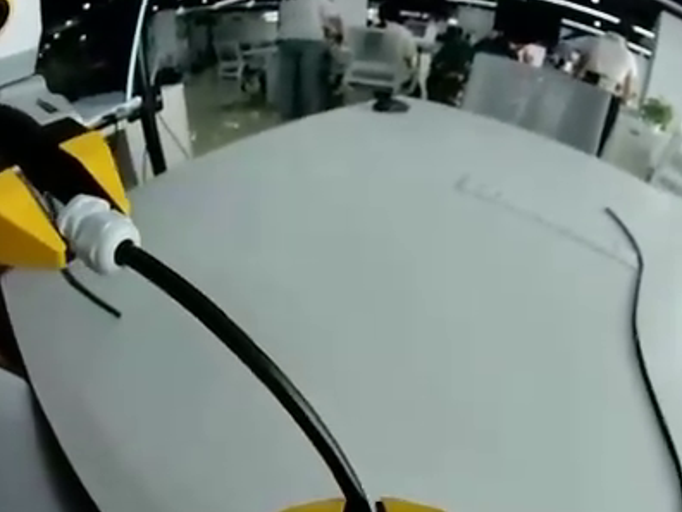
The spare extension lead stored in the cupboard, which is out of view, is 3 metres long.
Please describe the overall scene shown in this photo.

Yellow gripper fingers are visible at the edges of the view, and a black cable with a white fitting extends above a large, pale table. Another thin black cable lies towards the right side of the table. In the background, several people and chairs can be seen in a room resembling an office or workshop.

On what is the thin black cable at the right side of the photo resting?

The thin black cable is resting on the large, pale table.

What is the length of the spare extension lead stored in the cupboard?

3 metres

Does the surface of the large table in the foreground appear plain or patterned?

The tabletop appears plain, with only a faint mark or shadow visible on it.

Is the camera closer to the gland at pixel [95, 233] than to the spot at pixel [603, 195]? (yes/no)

Yes

